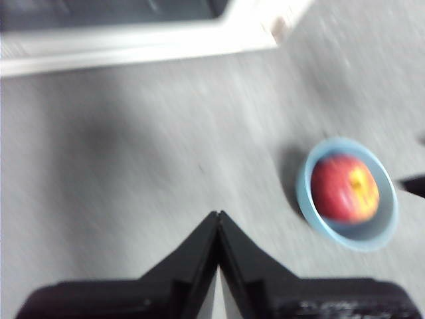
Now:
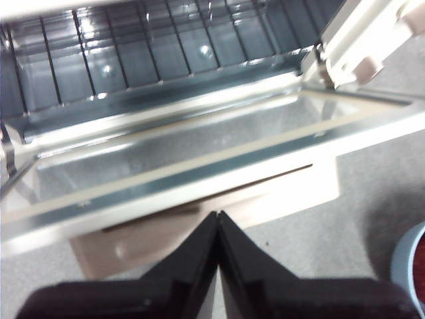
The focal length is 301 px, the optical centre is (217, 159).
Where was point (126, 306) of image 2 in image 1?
on the gripper
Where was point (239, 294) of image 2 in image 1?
on the gripper
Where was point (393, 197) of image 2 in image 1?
[301, 142]
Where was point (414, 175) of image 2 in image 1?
[318, 127]
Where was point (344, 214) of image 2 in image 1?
[264, 151]
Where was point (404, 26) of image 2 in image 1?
out of view
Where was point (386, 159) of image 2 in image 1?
[297, 114]
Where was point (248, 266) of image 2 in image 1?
on the gripper
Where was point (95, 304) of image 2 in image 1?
on the gripper
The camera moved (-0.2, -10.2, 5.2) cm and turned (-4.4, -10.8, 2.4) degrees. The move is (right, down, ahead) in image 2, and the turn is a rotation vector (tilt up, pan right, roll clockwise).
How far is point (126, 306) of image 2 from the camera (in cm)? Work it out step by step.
Match in image 1: it moves with the camera, so can't triangulate
Depth by eye: about 5.2 cm
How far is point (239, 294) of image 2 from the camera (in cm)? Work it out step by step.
Match in image 1: it moves with the camera, so can't triangulate
Depth by eye: about 7.9 cm
